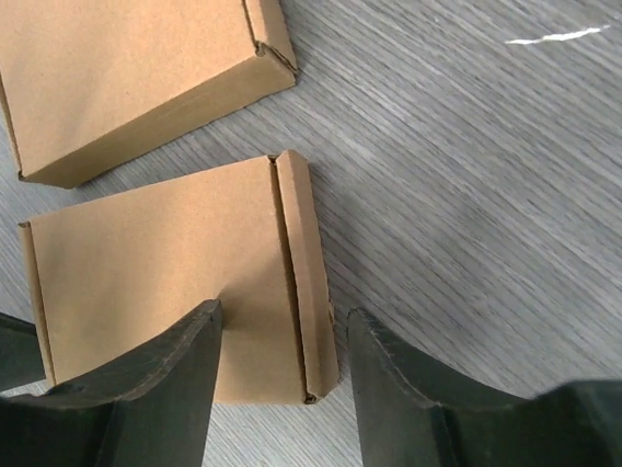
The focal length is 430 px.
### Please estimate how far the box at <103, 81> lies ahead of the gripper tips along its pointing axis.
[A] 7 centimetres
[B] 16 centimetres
[A] 7 centimetres

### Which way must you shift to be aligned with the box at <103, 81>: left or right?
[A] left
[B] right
[A] left

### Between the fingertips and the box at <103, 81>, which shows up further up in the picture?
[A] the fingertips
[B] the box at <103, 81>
[B] the box at <103, 81>

